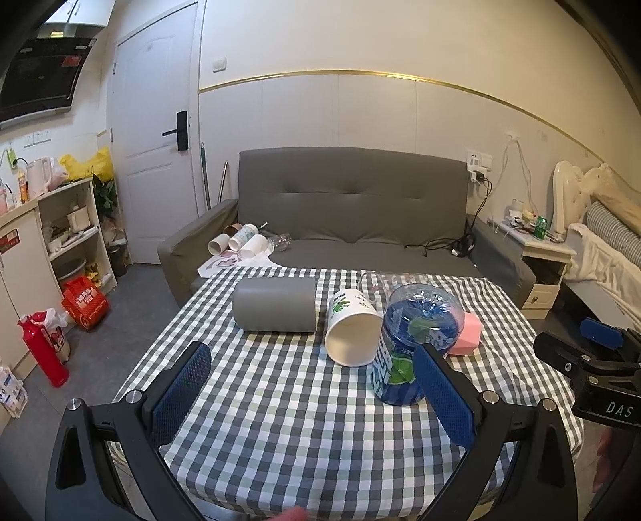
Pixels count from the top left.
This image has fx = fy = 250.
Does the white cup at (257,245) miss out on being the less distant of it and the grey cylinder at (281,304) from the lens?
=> yes
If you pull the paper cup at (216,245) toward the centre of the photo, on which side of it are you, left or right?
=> right
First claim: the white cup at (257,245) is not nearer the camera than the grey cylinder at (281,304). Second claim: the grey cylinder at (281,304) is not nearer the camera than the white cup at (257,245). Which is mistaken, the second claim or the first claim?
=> the second claim
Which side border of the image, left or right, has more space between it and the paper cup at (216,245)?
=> right
